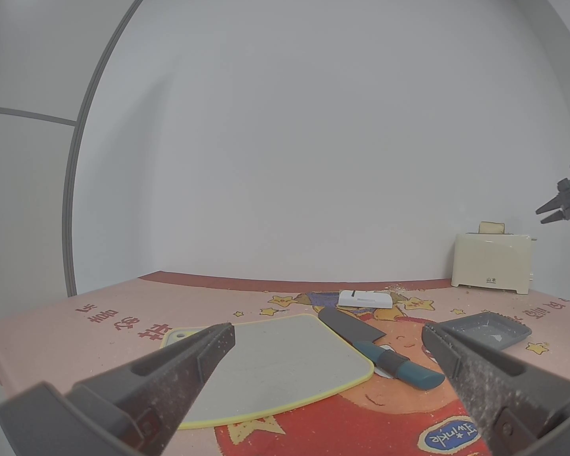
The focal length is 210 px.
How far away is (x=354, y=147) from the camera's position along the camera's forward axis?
59.9 cm

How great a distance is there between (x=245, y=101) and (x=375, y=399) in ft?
2.725

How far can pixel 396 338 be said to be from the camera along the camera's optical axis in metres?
0.263

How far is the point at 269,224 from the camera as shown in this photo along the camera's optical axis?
64.1 cm

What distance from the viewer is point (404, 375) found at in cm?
16.6

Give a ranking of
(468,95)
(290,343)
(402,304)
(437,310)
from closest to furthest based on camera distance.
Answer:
(290,343) → (437,310) → (402,304) → (468,95)

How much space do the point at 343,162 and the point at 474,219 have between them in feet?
1.649

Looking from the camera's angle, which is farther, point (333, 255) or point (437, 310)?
point (333, 255)

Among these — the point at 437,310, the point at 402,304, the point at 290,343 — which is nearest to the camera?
the point at 290,343

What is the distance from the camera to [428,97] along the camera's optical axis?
0.545m

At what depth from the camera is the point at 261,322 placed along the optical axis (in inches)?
13.63

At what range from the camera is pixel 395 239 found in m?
0.573

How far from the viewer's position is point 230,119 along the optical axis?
0.671m

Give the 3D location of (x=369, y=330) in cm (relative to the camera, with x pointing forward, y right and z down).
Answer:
(29.3, 13.1, 16.8)

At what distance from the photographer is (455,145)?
0.530 metres

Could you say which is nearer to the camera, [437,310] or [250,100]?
[437,310]

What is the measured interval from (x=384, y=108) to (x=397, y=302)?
61.2 cm

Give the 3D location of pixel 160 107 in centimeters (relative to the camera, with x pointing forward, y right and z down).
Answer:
(73.0, -53.1, -48.5)

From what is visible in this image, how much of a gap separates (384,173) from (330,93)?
336mm

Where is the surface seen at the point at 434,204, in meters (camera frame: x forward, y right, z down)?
(0.549, 0.478, -0.078)

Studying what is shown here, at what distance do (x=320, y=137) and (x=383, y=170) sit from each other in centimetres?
23.0

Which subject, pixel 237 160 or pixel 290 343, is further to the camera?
pixel 237 160

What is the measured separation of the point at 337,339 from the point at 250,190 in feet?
1.663
